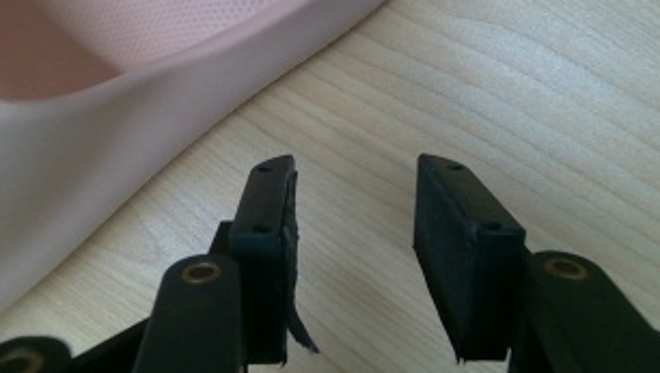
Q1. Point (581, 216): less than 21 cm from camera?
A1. Yes

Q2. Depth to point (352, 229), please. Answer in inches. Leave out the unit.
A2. 6

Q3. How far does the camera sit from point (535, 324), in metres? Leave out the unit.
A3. 0.07

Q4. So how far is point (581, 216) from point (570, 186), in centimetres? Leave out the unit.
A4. 1

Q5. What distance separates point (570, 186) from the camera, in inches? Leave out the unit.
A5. 6

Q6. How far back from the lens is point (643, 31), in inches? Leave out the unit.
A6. 6

